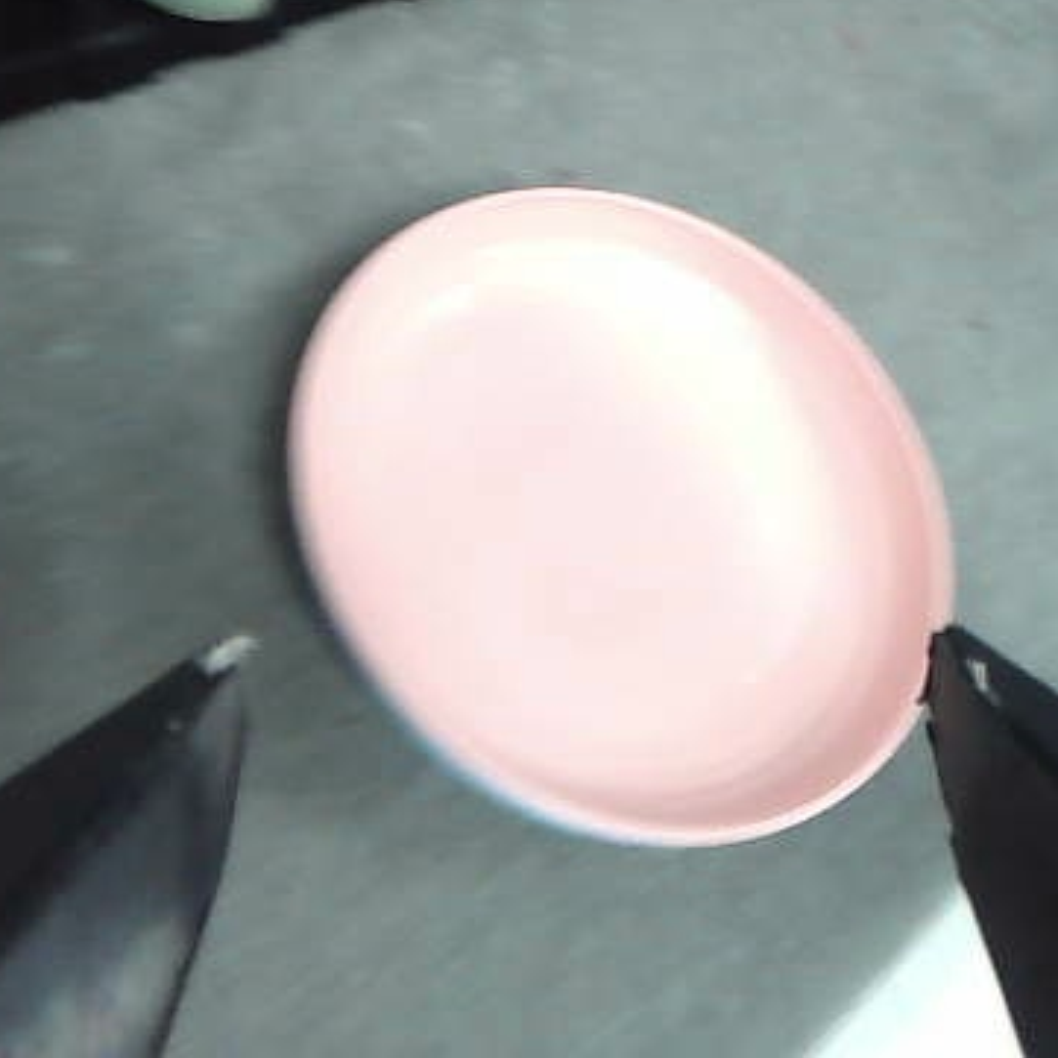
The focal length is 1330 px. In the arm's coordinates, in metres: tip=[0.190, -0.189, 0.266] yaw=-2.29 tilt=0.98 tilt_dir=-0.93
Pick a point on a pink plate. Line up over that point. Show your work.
Pink plate: pixel (622, 514)
Spot straight below the gripper: (286, 1026)
Gap right in the picture ≈ 0.082 m
Gap up in the picture ≈ 0.141 m
Picture right, in the arm's axes = (cos(yaw), sin(yaw)) = (cos(-2.29), sin(-2.29)) = (-0.659, -0.752)
Picture up, in the arm's axes = (-sin(yaw), cos(yaw)) = (0.752, -0.659)
Move = gap right × picture right + gap up × picture up = 0.082 × (-0.659, -0.752) + 0.141 × (0.752, -0.659) = (0.052, -0.155) m
Goal = tip + move = (0.190, -0.189) + (0.052, -0.155) = (0.242, -0.344) m
Distance to move = √(0.052² + (-0.155)²) = 0.163 m
Lined up to begin with (within 0.02 m)? 0.163 ≥ 0.02, so no
